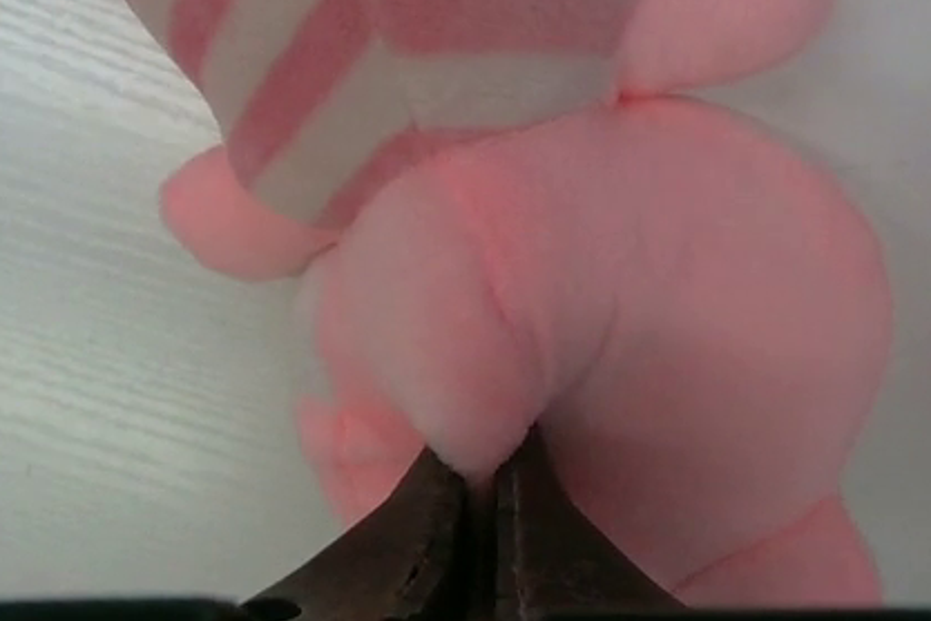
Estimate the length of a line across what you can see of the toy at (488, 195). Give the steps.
Physical size: about 12.3 cm
Edges: (164, 195), (842, 195)
Size in the image = 842 - 164 = 678 px
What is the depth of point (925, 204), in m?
0.19
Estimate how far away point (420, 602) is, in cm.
7.9
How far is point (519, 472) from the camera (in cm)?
11.6
